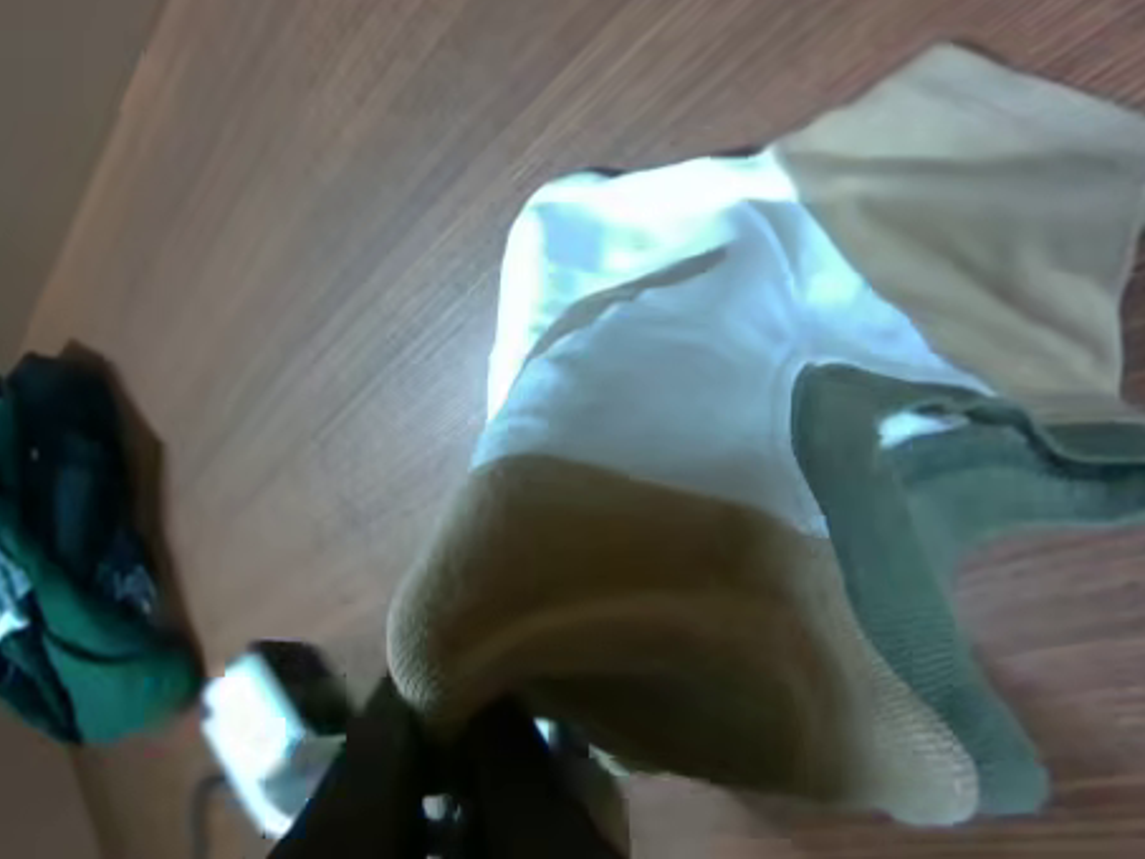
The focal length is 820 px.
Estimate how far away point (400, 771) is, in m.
0.067
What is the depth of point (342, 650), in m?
0.469
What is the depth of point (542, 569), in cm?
10.3
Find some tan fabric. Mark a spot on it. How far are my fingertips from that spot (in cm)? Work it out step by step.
Where the fingertips would meet: pixel (457, 703), depth ≈ 9.5 cm
Tan fabric: pixel (987, 180), depth ≈ 20.3 cm
Ahead = object depth - fingertip depth = 20.3 - 9.5 = 10.8 cm
Right of the fingertips ≈ 13.2 cm
Down from the fingertips ≈ -9.0 cm
Total distance = √(ahead² + right² + down²) = √(10.8² + 13.2² + (-9.0)²) = 19.3 cm
